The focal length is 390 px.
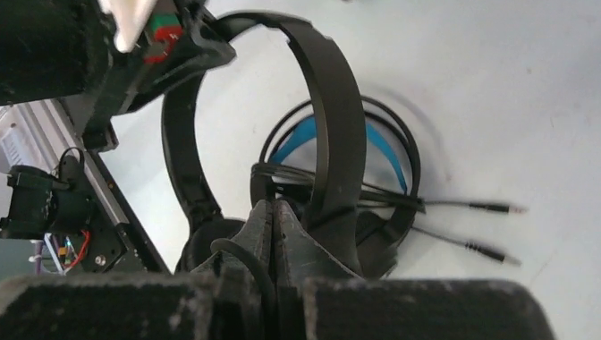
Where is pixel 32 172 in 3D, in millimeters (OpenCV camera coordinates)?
(-333, 3, 454)

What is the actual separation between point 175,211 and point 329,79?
40.6 cm

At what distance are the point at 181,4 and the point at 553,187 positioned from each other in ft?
1.260

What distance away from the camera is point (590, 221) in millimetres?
361

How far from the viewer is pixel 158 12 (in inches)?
4.24

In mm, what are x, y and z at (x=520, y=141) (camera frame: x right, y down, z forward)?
(216, -28, 391)

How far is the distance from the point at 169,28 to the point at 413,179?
307 millimetres

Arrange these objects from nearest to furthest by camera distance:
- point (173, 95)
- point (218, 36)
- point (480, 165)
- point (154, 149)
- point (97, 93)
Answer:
point (97, 93) < point (218, 36) < point (173, 95) < point (480, 165) < point (154, 149)

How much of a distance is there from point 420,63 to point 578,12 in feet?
0.502

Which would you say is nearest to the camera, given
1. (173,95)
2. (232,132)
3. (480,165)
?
(173,95)

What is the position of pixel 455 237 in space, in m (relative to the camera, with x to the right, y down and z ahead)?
(0.153, 0.067, 0.393)

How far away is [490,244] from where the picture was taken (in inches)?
15.05

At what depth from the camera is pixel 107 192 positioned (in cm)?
55.1

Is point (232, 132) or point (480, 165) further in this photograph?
point (232, 132)

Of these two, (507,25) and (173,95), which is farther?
(507,25)

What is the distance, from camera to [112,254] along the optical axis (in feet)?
1.691

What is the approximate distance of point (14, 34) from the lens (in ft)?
0.359

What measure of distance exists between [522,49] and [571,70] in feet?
0.156

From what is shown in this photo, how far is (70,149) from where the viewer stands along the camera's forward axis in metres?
0.585

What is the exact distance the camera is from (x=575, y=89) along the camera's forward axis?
1.263 feet

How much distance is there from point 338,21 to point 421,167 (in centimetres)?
21.2

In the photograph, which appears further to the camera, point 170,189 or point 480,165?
point 170,189

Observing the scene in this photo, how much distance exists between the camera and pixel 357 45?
0.467m
